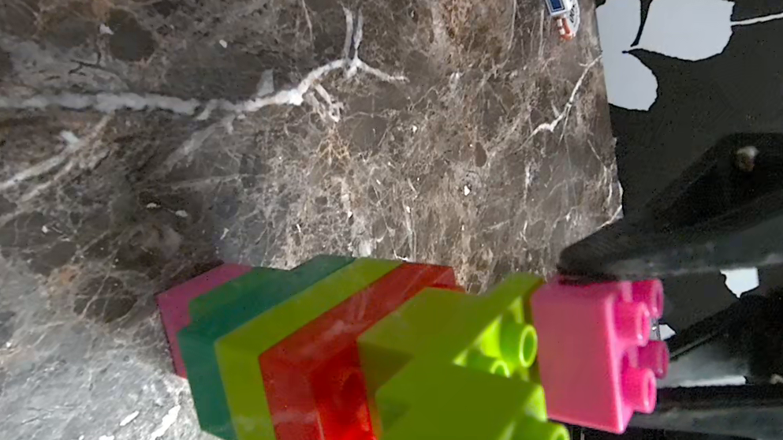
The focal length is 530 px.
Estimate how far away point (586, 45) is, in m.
0.54
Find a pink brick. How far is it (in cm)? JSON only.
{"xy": [602, 360], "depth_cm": 12.5}
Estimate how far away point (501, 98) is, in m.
0.40
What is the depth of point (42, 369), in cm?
16.5
